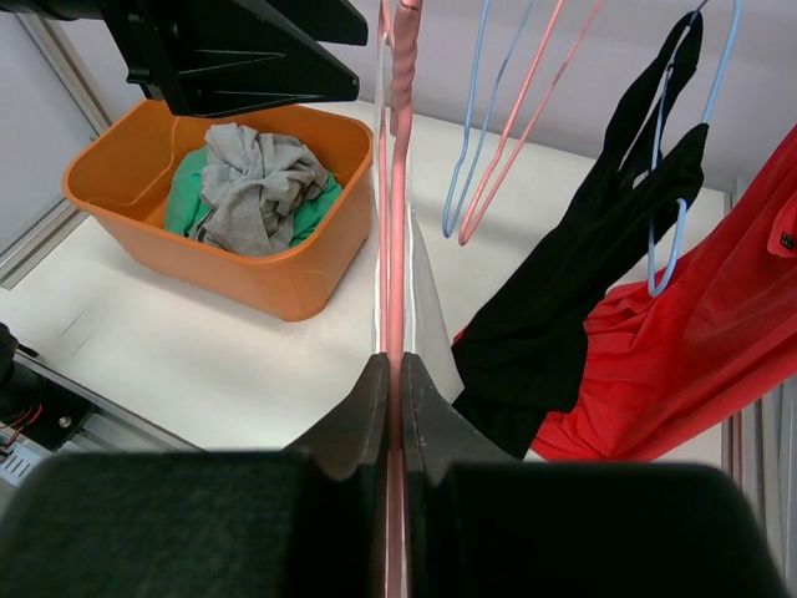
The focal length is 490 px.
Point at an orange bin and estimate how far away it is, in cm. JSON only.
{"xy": [117, 181], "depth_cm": 71.4}
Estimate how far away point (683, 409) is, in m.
0.45
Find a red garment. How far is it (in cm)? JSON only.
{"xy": [676, 360], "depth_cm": 54.6}
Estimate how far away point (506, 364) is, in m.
0.54
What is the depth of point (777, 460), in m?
0.53
